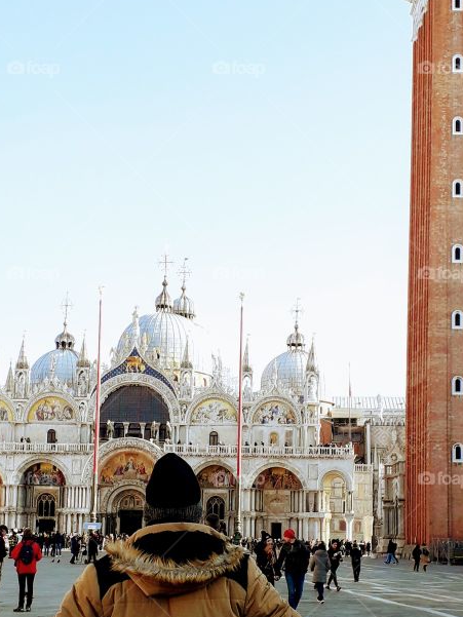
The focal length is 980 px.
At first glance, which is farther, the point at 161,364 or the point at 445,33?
the point at 161,364

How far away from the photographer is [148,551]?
8.69 feet

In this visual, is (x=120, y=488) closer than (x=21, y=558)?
No

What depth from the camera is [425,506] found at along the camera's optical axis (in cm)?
3960

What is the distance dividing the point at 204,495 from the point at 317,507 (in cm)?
731

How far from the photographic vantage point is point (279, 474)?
61591mm

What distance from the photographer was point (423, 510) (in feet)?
131

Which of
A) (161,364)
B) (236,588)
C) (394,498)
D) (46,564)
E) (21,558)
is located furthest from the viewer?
(161,364)

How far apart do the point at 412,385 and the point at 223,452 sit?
64.9 ft

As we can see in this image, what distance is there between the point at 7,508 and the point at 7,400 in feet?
24.1

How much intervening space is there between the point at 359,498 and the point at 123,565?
7627cm

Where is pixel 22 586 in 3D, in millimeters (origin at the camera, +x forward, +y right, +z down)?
(14484, -3173, 4207)

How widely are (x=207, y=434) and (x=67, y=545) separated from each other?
1157 cm

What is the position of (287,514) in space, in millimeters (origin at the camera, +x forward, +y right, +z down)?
(60851, 3552, 12981)

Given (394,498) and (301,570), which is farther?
(394,498)

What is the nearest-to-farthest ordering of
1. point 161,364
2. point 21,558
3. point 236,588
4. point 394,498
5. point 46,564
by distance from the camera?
point 236,588 → point 21,558 → point 46,564 → point 394,498 → point 161,364

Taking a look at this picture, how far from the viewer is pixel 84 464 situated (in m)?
60.4

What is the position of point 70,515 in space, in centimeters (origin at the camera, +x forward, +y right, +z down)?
(5880, -983, 1263)

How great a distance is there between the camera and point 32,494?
62.3m

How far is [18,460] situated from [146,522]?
198 ft

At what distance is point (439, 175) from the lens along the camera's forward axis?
137 feet

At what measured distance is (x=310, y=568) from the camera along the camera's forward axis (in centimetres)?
2866

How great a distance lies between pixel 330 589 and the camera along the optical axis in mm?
22237
